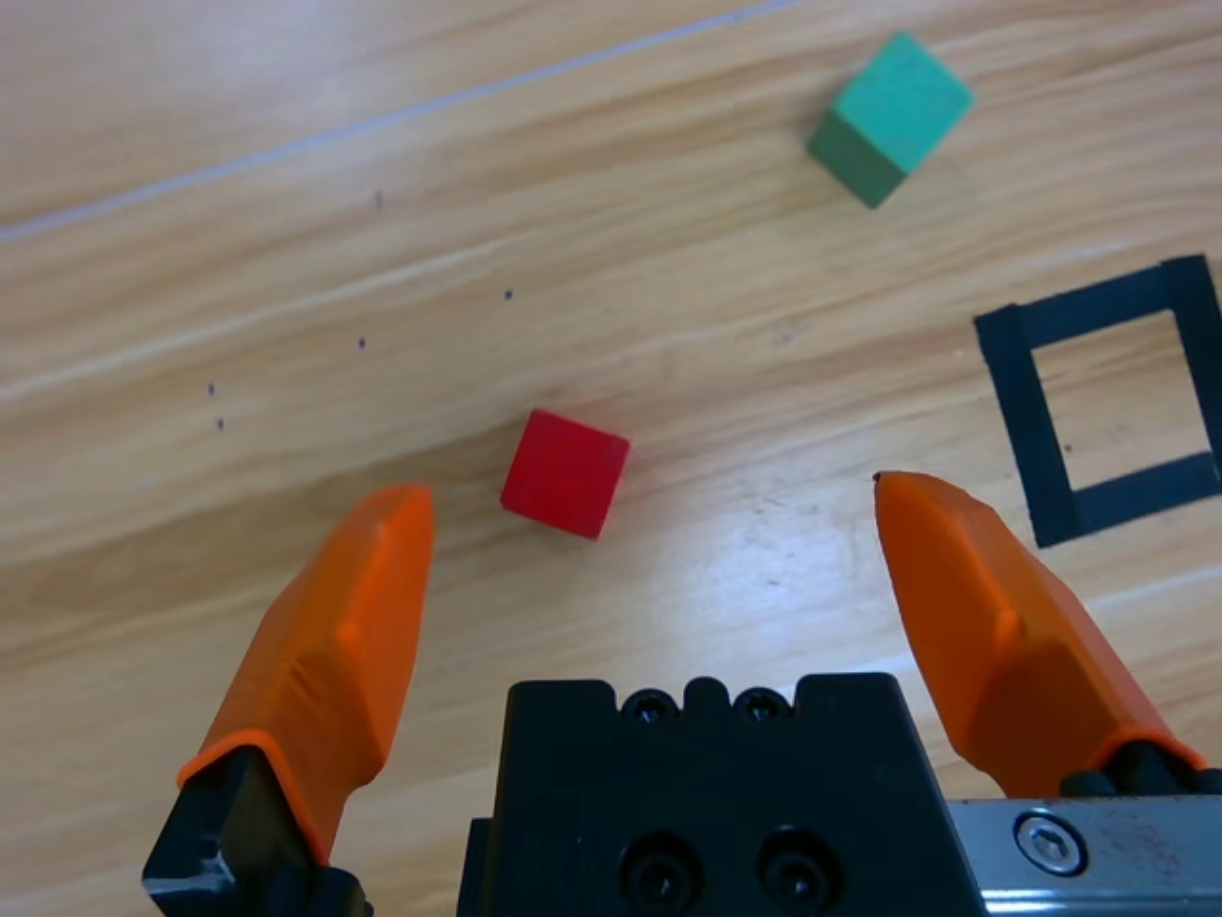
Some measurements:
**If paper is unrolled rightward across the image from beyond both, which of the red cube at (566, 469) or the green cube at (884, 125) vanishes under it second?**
The green cube.

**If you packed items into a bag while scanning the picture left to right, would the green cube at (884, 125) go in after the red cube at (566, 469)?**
Yes.

